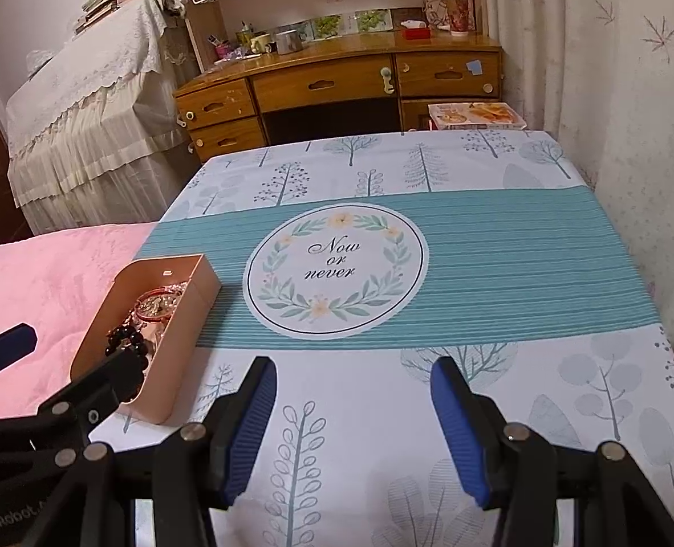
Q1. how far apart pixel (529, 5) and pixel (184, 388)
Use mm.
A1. 1067 mm.

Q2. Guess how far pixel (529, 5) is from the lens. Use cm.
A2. 59.6 cm.

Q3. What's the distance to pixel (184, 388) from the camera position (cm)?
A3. 29.5 cm.

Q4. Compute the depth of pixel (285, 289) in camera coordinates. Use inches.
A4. 14.2 in.

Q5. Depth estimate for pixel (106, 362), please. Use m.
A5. 0.111 m.

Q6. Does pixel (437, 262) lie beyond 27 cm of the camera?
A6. Yes.

